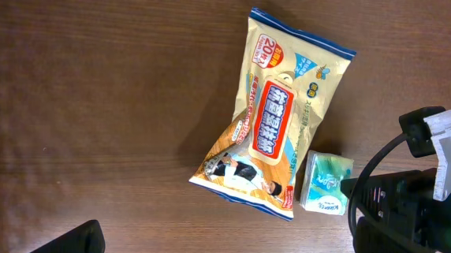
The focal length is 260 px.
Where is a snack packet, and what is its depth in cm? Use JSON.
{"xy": [296, 63], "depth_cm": 30.3}
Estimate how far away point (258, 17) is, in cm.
29.7
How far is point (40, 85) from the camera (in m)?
0.305
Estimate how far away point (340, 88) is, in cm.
33.7
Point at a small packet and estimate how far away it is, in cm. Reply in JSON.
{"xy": [329, 168], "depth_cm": 31.8}
